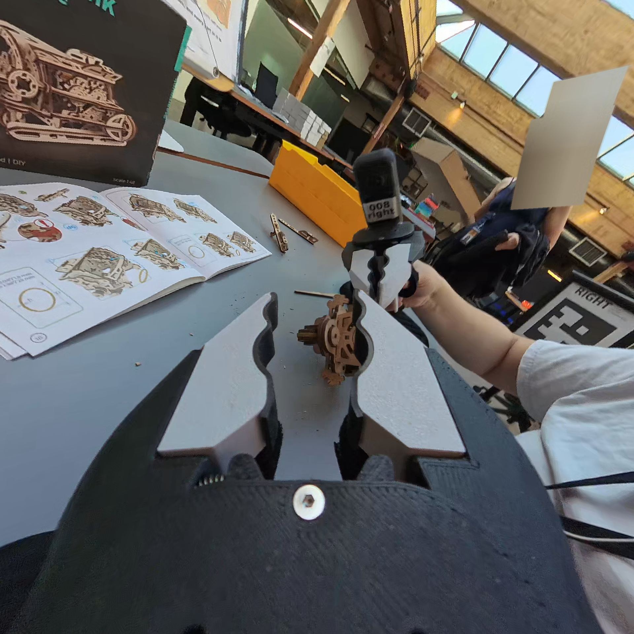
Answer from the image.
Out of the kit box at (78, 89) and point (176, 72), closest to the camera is the kit box at (78, 89).
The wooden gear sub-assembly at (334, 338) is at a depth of 0.204 metres.
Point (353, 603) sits 0.039 metres from the camera.
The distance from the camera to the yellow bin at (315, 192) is 0.634 metres.
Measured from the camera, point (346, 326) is 0.214 metres away.
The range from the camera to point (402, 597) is 0.040 metres.
